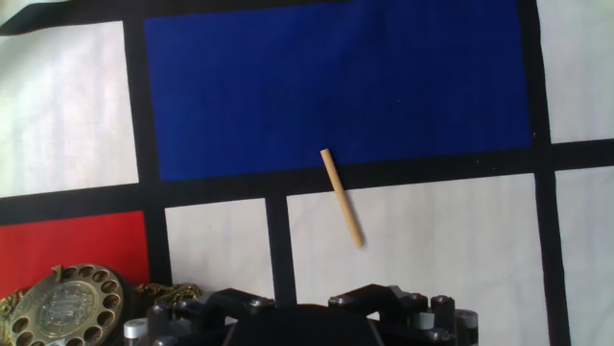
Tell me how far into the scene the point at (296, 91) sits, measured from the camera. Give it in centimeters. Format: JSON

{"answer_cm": 42.3}

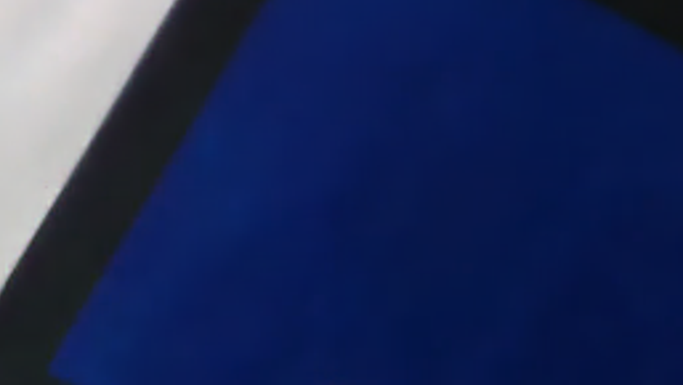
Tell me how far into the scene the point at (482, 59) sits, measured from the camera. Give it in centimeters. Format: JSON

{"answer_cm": 31.8}

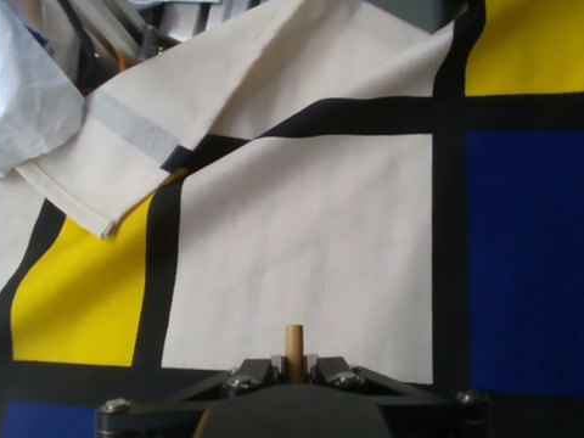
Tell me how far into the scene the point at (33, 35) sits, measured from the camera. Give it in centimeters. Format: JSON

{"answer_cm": 36.3}

